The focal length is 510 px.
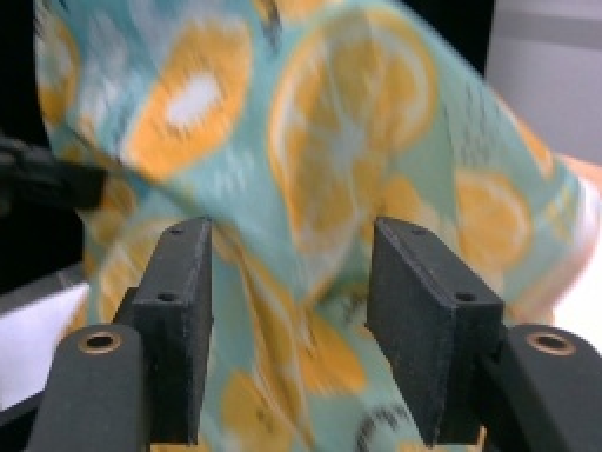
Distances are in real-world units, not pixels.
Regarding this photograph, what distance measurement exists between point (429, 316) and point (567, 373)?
2.0 centimetres

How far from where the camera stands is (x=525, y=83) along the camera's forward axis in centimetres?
159.4

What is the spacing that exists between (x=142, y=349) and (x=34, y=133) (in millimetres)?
1232

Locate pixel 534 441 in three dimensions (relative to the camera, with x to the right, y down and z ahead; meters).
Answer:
(0.026, 0.024, 0.061)

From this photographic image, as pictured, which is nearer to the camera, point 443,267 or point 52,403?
point 52,403

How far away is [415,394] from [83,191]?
210 mm

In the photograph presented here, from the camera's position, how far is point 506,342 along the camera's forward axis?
73 millimetres

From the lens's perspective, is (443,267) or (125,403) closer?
(125,403)

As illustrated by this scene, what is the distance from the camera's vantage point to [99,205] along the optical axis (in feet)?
0.831

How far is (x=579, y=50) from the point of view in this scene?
4.721 feet

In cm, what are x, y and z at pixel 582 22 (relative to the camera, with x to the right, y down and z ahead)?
(72.7, -53.1, 140.3)

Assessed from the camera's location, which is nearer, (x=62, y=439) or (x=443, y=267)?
(x=62, y=439)

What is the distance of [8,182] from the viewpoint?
23.5 centimetres

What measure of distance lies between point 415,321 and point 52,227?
1.395 meters

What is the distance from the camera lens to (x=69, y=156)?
24.6 cm

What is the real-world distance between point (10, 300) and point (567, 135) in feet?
5.453

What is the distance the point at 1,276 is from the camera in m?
1.275

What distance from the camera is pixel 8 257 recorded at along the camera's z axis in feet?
4.154

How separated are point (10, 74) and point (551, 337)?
121.2 centimetres

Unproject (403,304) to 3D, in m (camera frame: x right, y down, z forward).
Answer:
(0.017, 0.014, 0.091)

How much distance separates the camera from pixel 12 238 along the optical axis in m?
1.252
